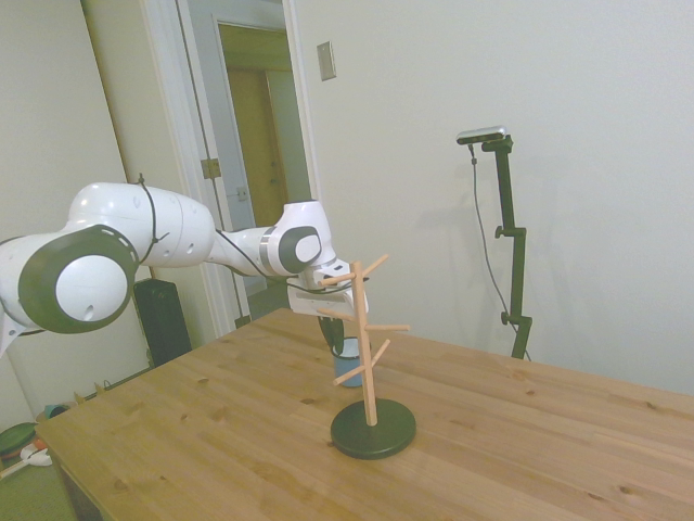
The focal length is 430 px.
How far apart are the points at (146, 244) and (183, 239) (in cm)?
4.8
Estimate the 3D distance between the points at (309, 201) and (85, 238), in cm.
45.0
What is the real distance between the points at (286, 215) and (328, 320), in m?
0.257
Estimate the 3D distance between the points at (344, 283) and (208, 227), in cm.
31.1
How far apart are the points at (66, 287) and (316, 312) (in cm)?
56.1
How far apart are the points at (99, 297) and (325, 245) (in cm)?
48.1
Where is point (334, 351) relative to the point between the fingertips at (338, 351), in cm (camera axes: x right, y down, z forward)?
-0.9, -0.2, -0.8
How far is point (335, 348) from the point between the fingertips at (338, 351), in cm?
1.7
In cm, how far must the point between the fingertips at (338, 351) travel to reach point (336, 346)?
2.3
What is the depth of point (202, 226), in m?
0.600
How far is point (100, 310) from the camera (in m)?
0.441
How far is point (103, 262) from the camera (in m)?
0.443
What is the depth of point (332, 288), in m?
0.859
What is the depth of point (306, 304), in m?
0.940
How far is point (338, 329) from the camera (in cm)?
92.8
